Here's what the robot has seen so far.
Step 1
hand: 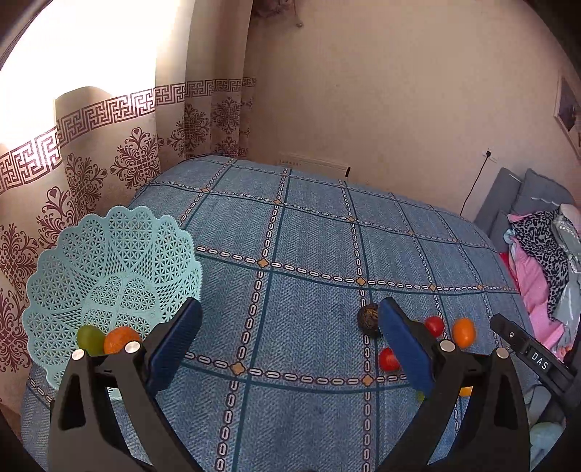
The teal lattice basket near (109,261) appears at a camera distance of 21.1 cm.
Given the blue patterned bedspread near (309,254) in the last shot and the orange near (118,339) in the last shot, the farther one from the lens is the blue patterned bedspread.
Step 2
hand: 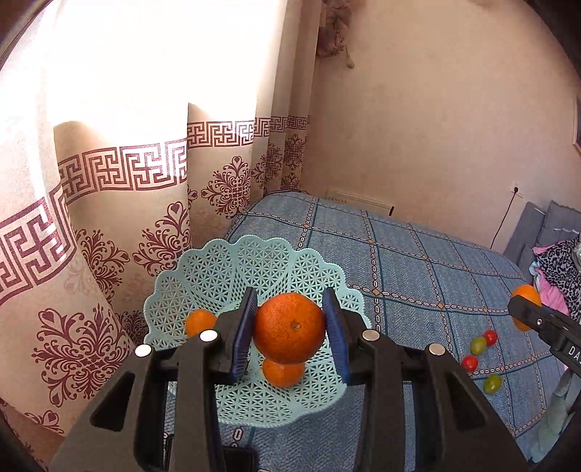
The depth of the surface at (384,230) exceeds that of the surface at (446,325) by 20.5 cm.
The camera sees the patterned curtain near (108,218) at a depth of 20.3 cm.
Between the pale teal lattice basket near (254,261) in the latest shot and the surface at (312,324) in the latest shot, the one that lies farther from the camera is the pale teal lattice basket near (254,261) in the latest shot.
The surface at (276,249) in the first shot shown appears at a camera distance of 28.9 cm.
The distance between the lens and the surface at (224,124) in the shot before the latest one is 73.1 cm.
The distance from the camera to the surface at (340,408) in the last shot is 16.5 cm.
